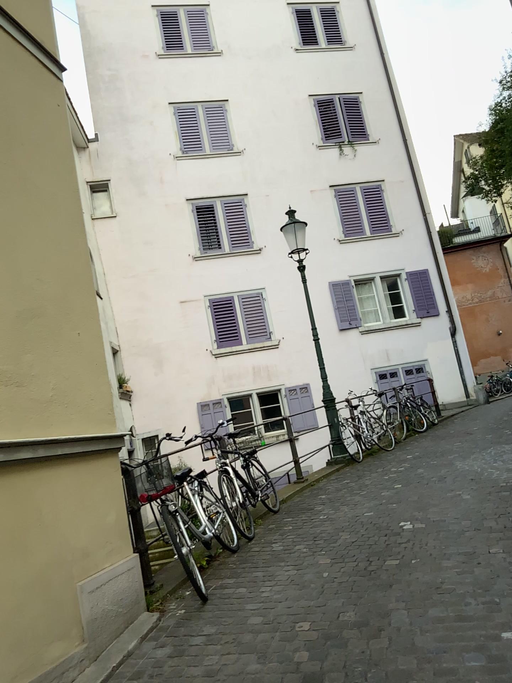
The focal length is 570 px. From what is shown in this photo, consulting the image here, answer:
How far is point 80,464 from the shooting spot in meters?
3.56

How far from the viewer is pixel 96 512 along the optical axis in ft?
11.7

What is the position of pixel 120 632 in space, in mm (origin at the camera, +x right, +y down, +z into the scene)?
(-826, 1765, 3436)

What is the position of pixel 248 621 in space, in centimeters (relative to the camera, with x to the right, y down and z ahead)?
(-5, 170, 343)

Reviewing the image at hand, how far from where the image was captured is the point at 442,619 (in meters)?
3.04

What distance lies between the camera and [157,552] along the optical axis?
15.3ft

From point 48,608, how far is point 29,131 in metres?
2.98

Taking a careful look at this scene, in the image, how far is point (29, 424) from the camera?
316 cm

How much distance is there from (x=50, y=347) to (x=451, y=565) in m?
2.93

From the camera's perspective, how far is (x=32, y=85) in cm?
398

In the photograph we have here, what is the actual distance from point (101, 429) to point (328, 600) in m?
1.84

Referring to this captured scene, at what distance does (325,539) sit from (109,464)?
2056 millimetres

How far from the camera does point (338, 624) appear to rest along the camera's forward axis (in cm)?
319

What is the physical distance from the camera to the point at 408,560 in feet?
13.0

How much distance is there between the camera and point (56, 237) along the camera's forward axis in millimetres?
3855

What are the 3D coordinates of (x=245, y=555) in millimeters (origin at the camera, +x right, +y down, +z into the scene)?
(-98, 1817, 4809)
